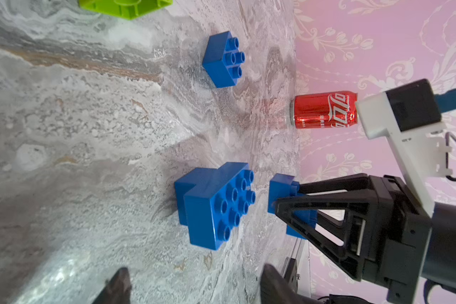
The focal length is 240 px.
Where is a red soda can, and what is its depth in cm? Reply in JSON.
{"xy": [326, 109], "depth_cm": 45.3}
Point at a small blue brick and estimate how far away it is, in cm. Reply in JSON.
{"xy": [214, 194], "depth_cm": 14.5}
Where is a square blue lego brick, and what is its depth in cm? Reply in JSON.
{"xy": [224, 57], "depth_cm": 19.7}
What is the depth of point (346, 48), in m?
0.556
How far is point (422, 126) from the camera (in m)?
0.173
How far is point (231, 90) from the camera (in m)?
0.255
